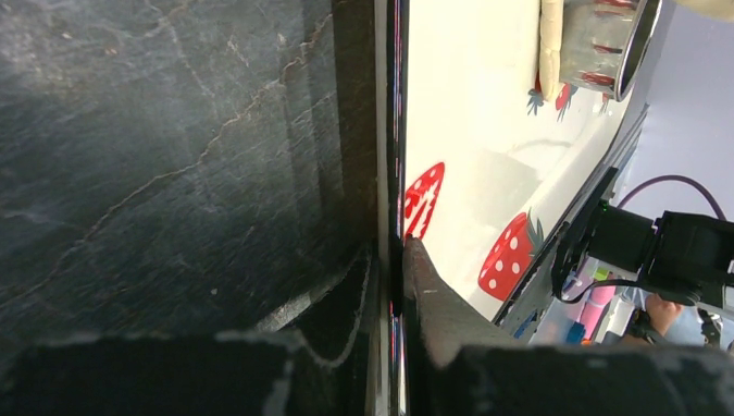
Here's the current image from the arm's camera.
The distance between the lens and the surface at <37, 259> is 0.073 m.
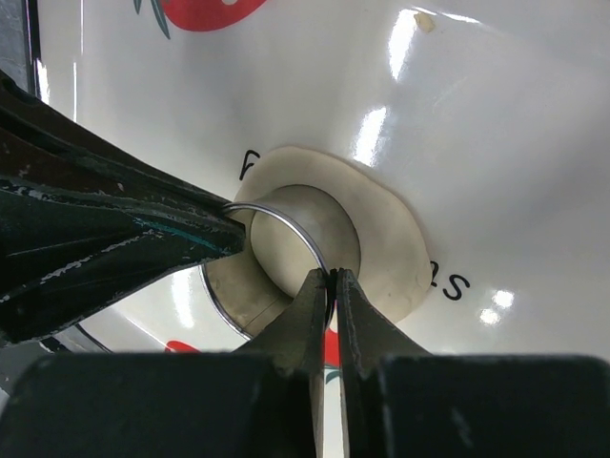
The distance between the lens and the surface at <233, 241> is 0.158 m.
